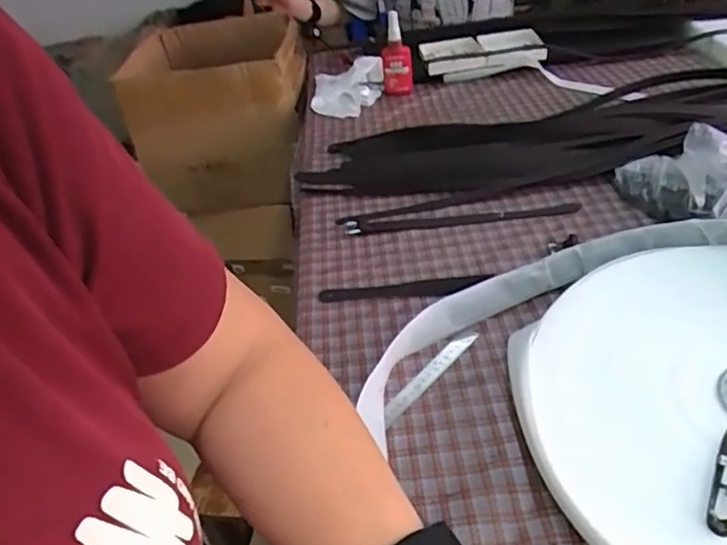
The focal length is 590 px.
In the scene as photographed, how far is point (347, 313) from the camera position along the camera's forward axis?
2.344 feet

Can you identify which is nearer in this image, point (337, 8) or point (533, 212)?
point (533, 212)

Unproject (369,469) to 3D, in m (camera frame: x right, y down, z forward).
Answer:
(0.003, 0.095, 0.286)

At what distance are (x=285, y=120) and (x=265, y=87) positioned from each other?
7.9 centimetres

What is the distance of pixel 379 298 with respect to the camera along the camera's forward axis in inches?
28.39

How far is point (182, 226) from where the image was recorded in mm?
286

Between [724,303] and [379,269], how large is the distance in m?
0.39

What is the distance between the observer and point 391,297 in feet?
2.37

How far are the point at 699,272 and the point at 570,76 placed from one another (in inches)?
28.22

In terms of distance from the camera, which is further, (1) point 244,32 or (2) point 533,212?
(1) point 244,32

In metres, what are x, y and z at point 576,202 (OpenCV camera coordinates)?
(0.302, -0.099, 0.839)

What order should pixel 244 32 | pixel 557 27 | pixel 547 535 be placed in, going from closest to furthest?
pixel 547 535 → pixel 557 27 → pixel 244 32

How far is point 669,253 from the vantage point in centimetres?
65.6

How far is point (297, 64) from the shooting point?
1.40 m

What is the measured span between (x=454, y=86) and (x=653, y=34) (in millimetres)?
491

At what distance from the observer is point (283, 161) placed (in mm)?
1319

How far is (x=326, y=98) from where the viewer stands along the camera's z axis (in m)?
1.21

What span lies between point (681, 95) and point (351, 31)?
1945 millimetres

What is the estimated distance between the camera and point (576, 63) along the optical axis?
1.24 metres

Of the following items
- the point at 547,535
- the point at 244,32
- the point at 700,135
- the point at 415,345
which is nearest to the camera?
the point at 547,535

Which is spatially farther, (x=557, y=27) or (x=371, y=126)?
(x=557, y=27)

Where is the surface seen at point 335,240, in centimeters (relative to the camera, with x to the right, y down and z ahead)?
(-4.0, -4.5, 83.9)

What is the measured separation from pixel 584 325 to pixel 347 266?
0.32 metres
